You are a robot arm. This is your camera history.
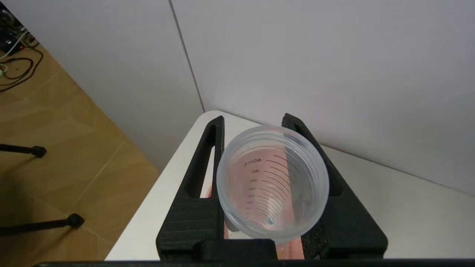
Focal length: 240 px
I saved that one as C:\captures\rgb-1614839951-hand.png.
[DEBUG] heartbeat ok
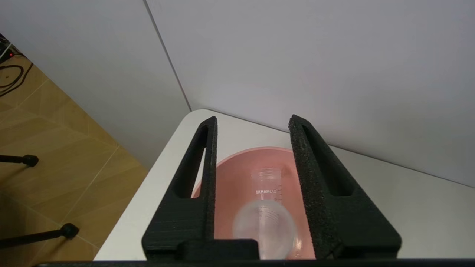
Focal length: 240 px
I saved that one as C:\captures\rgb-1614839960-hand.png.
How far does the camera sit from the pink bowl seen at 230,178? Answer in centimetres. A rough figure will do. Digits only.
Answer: 25
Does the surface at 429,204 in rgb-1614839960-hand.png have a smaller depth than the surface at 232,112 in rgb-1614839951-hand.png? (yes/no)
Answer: Yes
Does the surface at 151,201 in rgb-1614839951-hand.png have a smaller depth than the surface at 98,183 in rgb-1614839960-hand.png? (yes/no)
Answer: Yes
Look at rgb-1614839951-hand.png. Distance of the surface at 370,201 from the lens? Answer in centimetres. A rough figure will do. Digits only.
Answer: 31
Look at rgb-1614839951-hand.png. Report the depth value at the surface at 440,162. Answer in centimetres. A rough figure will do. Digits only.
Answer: 28
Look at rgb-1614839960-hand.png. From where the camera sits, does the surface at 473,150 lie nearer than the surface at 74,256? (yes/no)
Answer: Yes
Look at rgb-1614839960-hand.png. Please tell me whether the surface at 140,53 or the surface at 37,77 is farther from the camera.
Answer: surface at 37,77
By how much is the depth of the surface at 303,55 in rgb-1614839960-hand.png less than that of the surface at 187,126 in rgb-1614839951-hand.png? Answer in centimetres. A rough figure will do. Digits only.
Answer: 31
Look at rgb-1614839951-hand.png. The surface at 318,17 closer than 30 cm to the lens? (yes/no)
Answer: Yes
